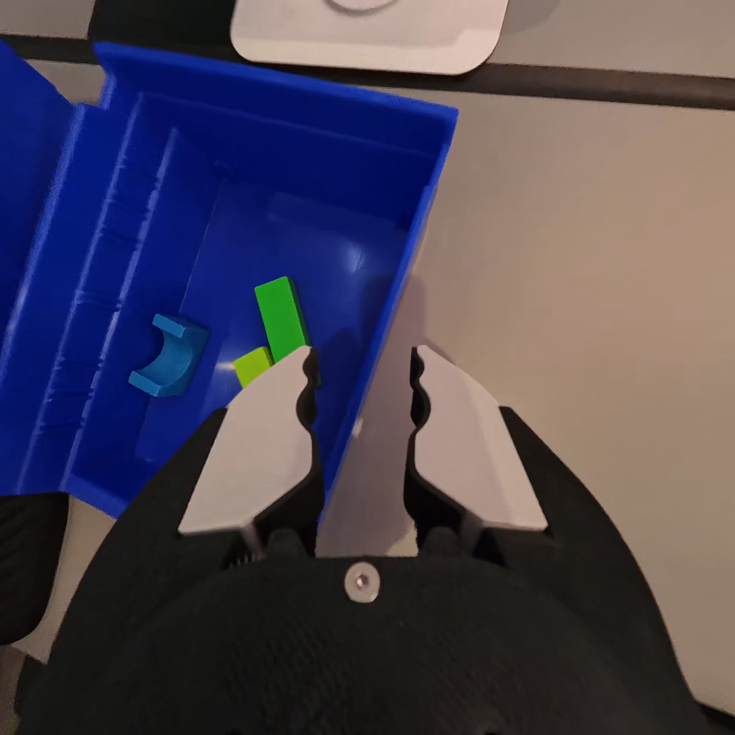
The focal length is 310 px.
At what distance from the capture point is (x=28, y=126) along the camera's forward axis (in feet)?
0.760

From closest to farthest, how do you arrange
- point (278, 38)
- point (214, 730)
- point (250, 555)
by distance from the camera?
point (214, 730) → point (250, 555) → point (278, 38)

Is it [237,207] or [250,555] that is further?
[237,207]

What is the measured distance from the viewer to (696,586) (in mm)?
202

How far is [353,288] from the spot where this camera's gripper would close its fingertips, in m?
0.118

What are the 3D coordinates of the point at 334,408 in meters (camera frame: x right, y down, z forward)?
(-0.026, 0.033, 0.249)

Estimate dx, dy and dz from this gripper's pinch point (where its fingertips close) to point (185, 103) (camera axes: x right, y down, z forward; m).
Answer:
(-0.112, -0.158, 0.047)

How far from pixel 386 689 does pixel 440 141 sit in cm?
19.1

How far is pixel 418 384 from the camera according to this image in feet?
0.344

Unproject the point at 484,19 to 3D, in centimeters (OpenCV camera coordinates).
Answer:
(8.8, -26.1, 23.1)

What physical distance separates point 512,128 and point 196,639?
1.033 feet

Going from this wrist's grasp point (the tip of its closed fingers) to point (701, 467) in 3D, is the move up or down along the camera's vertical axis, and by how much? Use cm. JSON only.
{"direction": "down", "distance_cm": 7.2}

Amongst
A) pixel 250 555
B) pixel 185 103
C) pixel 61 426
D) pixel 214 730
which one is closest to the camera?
pixel 214 730

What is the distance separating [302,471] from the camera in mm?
74

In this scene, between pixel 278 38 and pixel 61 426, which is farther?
pixel 278 38

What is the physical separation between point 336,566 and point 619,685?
0.134 ft

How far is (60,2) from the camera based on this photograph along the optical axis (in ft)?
1.021

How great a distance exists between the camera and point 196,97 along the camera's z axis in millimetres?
183

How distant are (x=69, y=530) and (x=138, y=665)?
1.240ft

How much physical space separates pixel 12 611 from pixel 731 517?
580 millimetres

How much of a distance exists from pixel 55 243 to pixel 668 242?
0.393 m

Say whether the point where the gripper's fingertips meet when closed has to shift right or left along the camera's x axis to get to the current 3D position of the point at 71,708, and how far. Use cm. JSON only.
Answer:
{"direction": "left", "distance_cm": 3.8}

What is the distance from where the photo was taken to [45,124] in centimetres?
24.1

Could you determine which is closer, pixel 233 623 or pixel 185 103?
pixel 233 623

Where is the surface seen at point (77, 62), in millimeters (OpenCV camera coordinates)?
(-286, -301, 305)

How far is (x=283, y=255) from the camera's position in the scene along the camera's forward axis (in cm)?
26.0

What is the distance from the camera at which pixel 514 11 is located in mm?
231
